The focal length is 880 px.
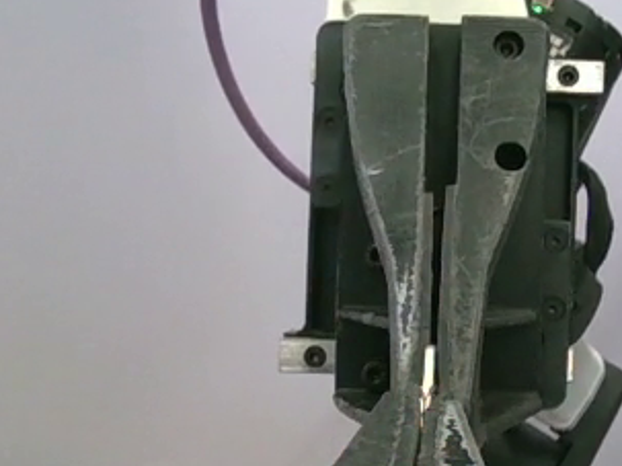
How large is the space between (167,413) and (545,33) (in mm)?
775

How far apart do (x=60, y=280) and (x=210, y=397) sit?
0.184 meters

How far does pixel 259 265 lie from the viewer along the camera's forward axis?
87.0 cm

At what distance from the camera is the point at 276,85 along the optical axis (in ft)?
2.717

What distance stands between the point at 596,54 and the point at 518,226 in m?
0.116

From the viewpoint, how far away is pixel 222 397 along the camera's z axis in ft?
2.997

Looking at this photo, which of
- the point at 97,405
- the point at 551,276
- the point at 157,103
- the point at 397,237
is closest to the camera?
the point at 397,237

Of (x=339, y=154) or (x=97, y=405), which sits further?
(x=97, y=405)

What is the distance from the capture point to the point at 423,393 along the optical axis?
15.5 cm

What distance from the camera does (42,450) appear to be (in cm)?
96.5

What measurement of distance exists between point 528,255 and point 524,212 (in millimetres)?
11

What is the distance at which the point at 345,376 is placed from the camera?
0.227 metres

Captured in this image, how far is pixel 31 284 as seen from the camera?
0.920m

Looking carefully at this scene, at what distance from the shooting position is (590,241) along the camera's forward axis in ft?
1.181

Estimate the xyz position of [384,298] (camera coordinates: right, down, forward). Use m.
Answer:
(0.019, 0.017, 0.225)

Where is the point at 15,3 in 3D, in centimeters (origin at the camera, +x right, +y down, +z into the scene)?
(-25.8, -20.4, 85.0)

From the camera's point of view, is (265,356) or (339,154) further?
(265,356)

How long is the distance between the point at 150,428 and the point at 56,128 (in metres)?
0.311

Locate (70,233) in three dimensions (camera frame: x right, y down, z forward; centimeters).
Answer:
(-22.5, 0.1, 89.8)

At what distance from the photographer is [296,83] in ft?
2.704

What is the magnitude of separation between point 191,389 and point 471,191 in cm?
75.6

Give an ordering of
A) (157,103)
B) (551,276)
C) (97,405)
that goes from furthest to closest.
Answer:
(97,405)
(157,103)
(551,276)
